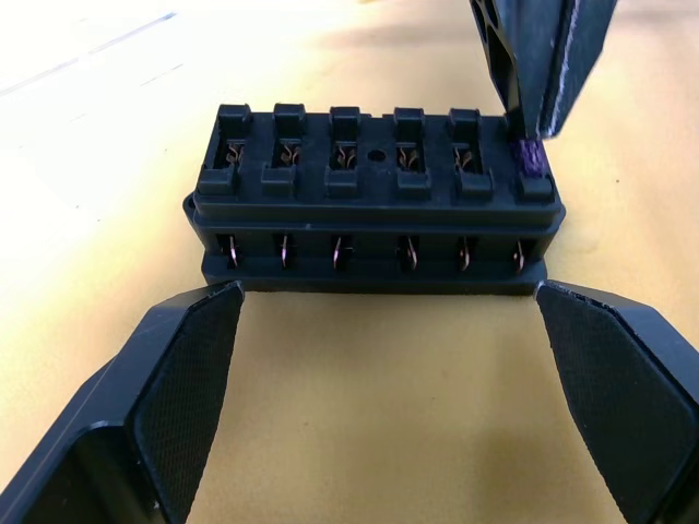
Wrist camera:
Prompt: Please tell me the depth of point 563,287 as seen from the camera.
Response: I'd say 9.0 centimeters.

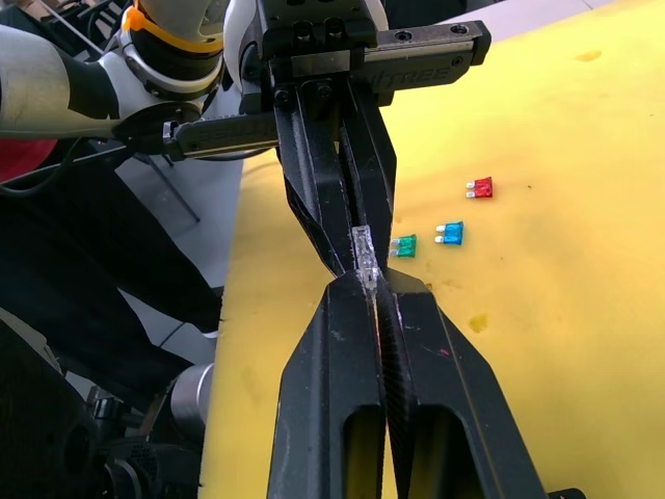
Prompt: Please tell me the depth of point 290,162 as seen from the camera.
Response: I'd say 12.2 centimeters.

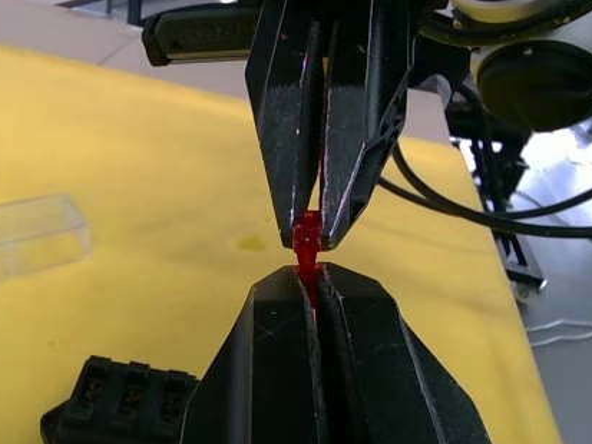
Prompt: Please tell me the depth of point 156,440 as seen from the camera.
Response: I'd say 19.1 centimeters.

